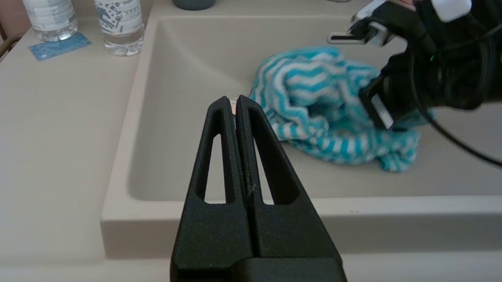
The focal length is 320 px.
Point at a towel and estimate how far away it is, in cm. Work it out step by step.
Location: (312, 102)
Opposite edges: (257, 70), (416, 148)
Size in the image = √((416 - 257)² + (148 - 70)²) = 177 px
Real size ≈ 20.5 cm
Distance = focal length · real size / size in the image = 320 · 20.5 / 177 = 37.1 cm
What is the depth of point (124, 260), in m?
0.251
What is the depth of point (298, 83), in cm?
36.6
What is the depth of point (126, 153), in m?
0.248
